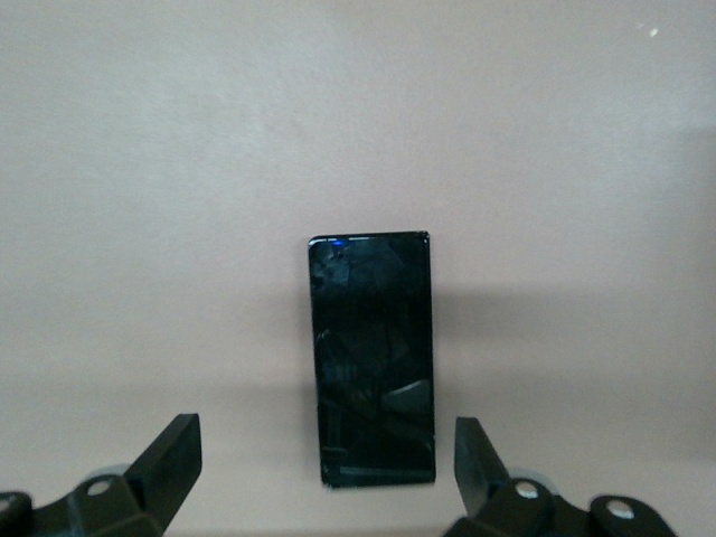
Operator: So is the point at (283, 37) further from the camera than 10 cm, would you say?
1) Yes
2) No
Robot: 1)
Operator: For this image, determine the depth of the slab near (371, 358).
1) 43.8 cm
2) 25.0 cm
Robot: 2)
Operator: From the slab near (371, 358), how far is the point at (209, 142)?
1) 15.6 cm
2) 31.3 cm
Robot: 1)
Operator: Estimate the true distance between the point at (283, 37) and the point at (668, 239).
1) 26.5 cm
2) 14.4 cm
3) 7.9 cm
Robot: 1)
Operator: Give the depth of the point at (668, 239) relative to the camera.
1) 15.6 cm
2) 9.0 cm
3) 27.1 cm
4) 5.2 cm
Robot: 3)
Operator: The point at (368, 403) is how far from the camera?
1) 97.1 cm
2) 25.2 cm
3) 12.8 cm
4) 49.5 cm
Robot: 2)
